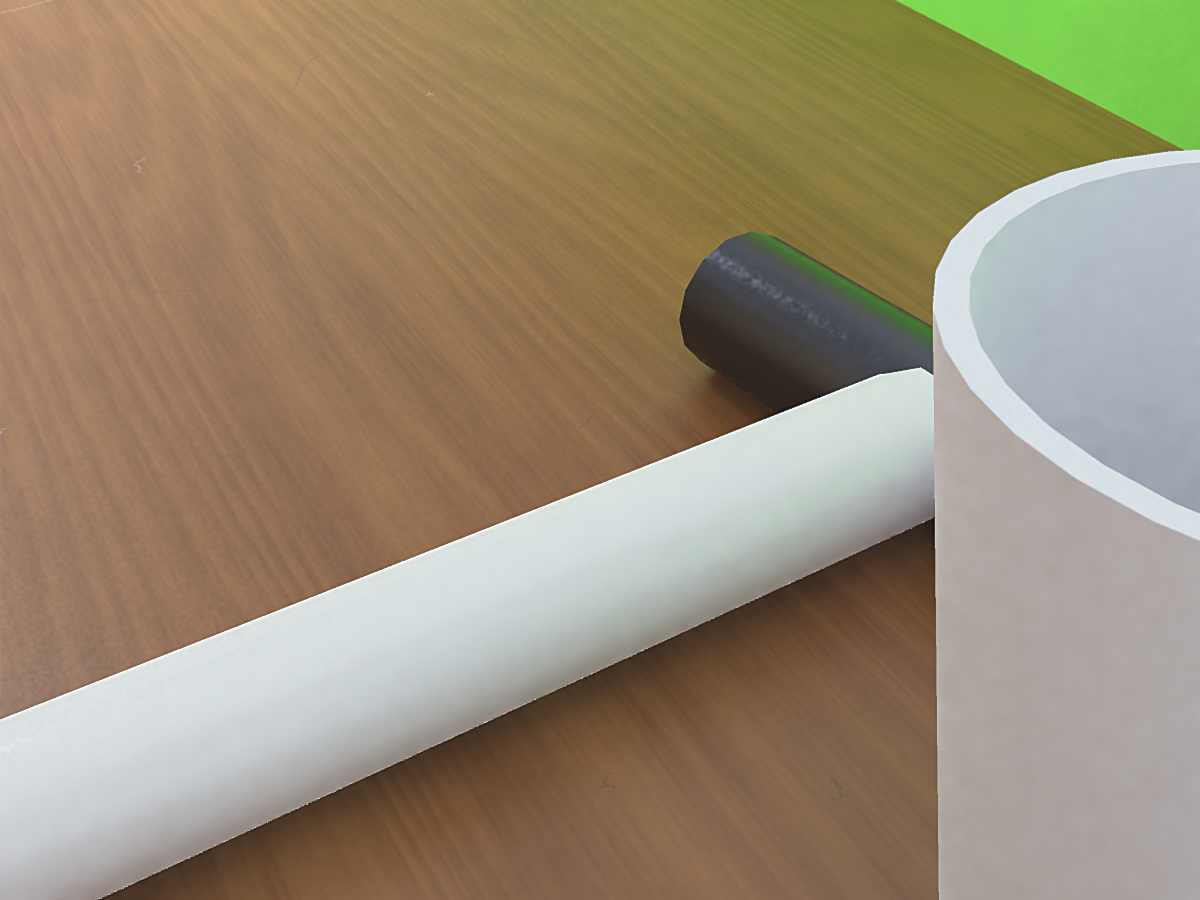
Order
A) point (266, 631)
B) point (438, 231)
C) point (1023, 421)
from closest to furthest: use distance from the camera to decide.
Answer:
1. point (1023, 421)
2. point (266, 631)
3. point (438, 231)

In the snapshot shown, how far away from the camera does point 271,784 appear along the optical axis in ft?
0.694

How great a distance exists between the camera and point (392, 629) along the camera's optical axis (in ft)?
0.725

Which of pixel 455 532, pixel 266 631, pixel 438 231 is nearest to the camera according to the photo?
pixel 266 631

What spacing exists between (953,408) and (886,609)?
0.128 m

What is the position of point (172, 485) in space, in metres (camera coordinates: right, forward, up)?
(-0.073, 0.291, -0.006)

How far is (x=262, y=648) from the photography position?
216 millimetres

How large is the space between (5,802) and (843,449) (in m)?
0.128

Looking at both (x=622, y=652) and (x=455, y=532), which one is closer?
(x=622, y=652)

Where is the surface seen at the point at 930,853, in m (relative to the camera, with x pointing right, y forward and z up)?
(0.043, 0.222, -0.052)

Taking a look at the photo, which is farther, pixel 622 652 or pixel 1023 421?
pixel 622 652

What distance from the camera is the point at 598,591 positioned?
0.234 m

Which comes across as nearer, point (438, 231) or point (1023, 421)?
point (1023, 421)

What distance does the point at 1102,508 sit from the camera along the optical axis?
12.3 centimetres

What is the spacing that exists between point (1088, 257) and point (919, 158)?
24.3cm

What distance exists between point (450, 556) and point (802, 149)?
0.690 feet

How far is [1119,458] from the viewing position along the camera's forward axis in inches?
7.23

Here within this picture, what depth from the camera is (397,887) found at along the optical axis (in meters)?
0.216

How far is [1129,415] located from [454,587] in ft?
0.298

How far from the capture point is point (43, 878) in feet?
0.647

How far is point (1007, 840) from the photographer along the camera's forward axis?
0.502 ft

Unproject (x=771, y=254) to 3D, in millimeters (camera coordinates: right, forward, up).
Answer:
(31, 306, 35)

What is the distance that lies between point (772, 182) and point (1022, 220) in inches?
9.35
